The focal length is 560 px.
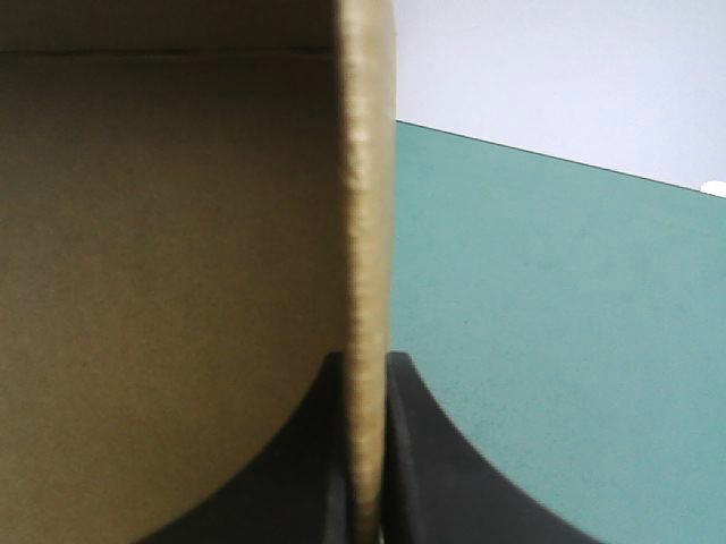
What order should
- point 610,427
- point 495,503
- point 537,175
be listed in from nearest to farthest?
1. point 495,503
2. point 610,427
3. point 537,175

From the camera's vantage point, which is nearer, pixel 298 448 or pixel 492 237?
pixel 298 448

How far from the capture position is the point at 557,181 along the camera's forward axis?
590 mm

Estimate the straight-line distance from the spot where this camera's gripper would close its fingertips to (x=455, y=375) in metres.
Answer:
0.380

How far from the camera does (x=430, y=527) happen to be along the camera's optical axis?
0.062 meters

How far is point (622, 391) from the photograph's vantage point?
48.5 centimetres

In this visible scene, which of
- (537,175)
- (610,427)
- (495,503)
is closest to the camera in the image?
(495,503)

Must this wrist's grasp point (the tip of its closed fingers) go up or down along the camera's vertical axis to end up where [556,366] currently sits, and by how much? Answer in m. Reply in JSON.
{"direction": "down", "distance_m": 0.074}

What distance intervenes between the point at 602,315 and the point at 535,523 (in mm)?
498

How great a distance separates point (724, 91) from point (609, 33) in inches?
5.83

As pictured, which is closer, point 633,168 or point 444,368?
point 444,368

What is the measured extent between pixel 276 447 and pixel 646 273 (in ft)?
1.775

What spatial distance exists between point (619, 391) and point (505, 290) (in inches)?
5.00

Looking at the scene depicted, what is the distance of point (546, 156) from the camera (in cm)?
60.5

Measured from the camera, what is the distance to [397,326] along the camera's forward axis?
0.504 meters

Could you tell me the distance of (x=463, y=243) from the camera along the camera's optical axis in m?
0.550

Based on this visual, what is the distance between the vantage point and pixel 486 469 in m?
0.077

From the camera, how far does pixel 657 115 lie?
25.23 inches

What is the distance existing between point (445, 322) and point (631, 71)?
402 mm

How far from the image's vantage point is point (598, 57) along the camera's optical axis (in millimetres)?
679

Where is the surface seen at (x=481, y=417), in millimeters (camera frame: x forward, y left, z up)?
(469, -100, -143)

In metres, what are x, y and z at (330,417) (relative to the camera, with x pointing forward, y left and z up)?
(0.090, 0.005, -0.028)

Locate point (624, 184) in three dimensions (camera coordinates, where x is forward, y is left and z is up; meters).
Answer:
(0.592, -0.275, 0.065)

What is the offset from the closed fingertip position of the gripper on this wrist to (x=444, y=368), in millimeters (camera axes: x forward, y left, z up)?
(365, -70, -75)

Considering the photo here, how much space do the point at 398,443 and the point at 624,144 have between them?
2.038ft

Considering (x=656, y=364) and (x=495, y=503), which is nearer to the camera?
(x=495, y=503)

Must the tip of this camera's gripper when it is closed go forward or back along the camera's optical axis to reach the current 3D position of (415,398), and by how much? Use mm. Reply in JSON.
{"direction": "back", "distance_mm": 25}
